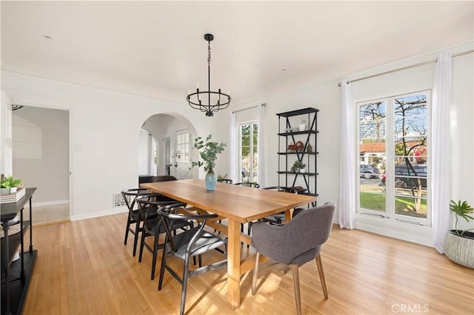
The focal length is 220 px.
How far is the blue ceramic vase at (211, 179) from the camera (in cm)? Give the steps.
Endpoints: (211, 168), (211, 191)
Physical size ~ 29.7 cm
Size in pixels = 191 - 168 = 23 px
Distance from the camera = focal length * physical size / size in pixels = 220 * 29.7 / 23 = 284.1 cm
